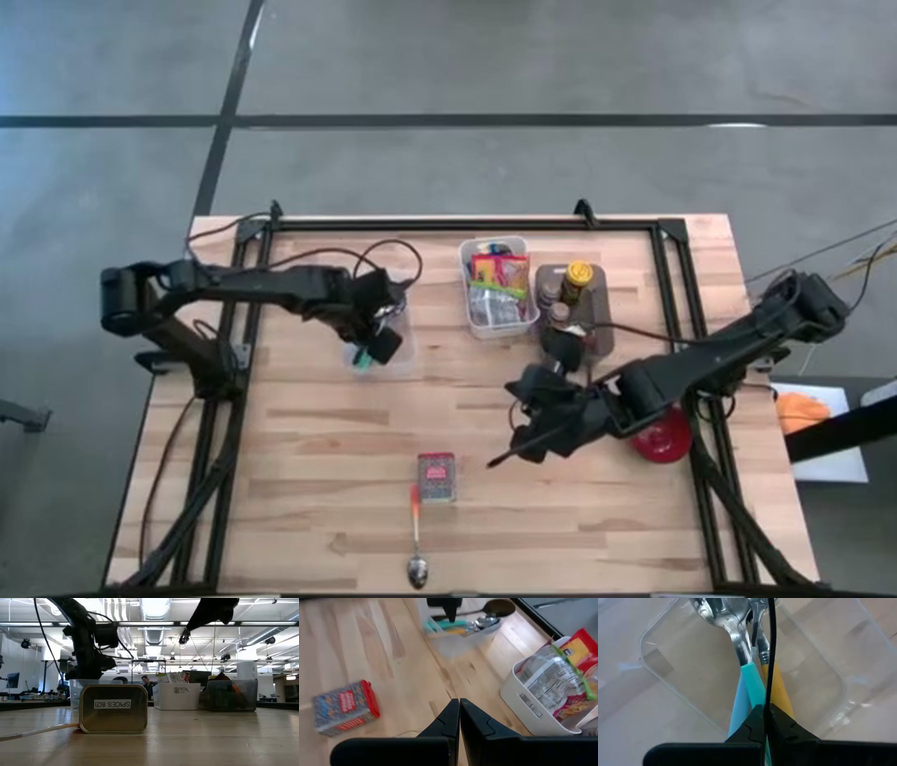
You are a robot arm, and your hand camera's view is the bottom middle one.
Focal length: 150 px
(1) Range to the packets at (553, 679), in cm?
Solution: 23
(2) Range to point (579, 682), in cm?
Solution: 21
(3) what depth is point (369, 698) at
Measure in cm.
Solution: 25
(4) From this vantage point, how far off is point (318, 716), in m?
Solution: 0.22
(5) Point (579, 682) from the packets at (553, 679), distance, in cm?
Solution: 3
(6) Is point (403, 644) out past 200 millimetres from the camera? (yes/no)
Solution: Yes.
